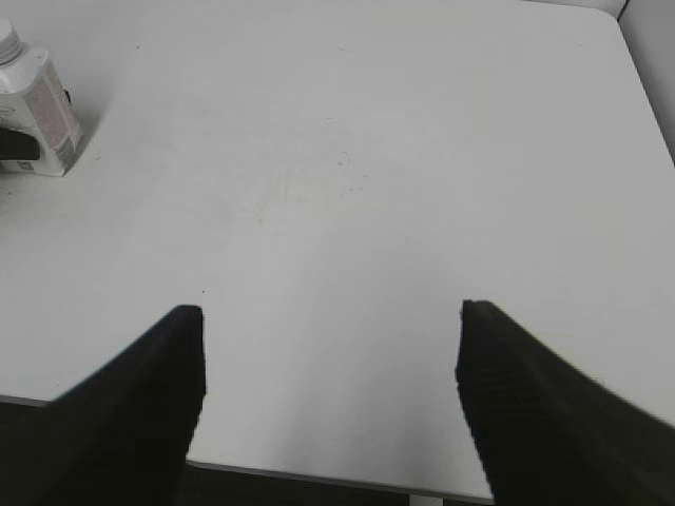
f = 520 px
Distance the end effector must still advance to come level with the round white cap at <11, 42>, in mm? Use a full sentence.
Counting only the direction the gripper points, the round white cap at <11, 42> is ahead of the jaw tips by 290 mm.
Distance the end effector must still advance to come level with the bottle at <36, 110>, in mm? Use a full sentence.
Counting only the direction the gripper points, the bottle at <36, 110> is ahead of the jaw tips by 290 mm.
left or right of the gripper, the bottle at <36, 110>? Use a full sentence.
To bring the tool in line with the bottle at <36, 110>, nudge it left.
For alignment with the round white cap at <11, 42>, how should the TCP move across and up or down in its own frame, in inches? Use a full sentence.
Move the gripper 8.6 in to the left and 1.8 in up.
